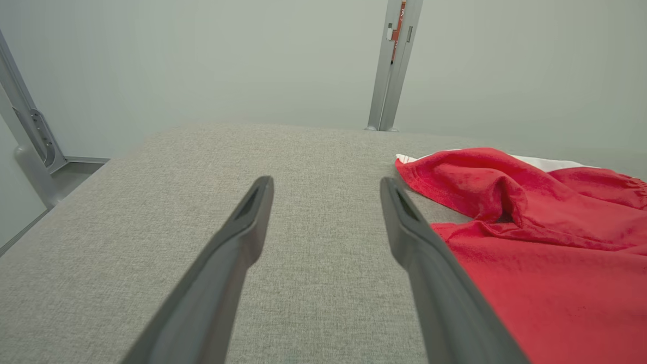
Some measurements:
How far does the point at (298,292) lie from the point of view of this shot? (Unit: mm) Return JSON.
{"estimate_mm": 201}
Let me check the distance from the point at (24,81) to the point at (489,261). (Unit: mm) Return JSON.
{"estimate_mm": 1114}
How far does the point at (489,261) lie from the point of view of this shot? (Unit: mm) Return JSON.
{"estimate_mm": 219}
the depth at the point at (436,116)? (Unit: mm) Return JSON.
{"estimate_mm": 731}
From the camera, how far is the point at (240,151)? (Unit: mm) Return JSON.
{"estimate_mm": 352}
Is the point at (50,217) more remote from the camera than the point at (345,117)? Return JSON.
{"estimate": false}
